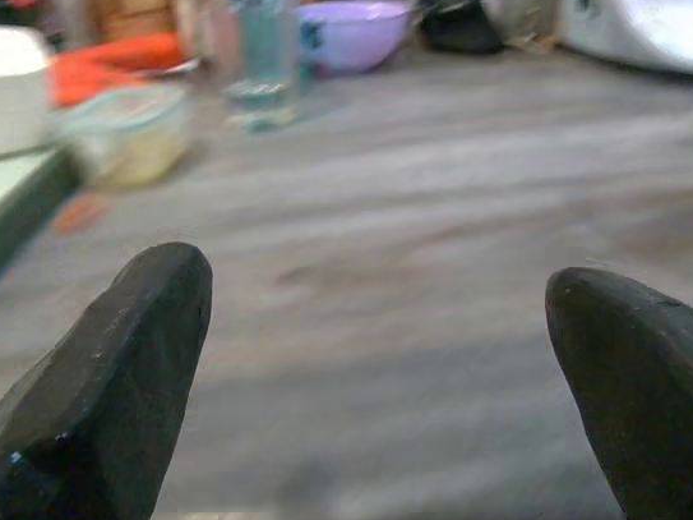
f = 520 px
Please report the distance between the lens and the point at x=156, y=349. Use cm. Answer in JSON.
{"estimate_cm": 7.3}
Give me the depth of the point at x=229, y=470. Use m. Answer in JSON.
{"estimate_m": 0.146}
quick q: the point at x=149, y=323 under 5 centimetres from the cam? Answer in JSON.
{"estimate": false}
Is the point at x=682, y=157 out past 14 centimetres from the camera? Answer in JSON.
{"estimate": true}
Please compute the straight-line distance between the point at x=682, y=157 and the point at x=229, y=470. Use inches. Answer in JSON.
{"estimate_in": 12.2}
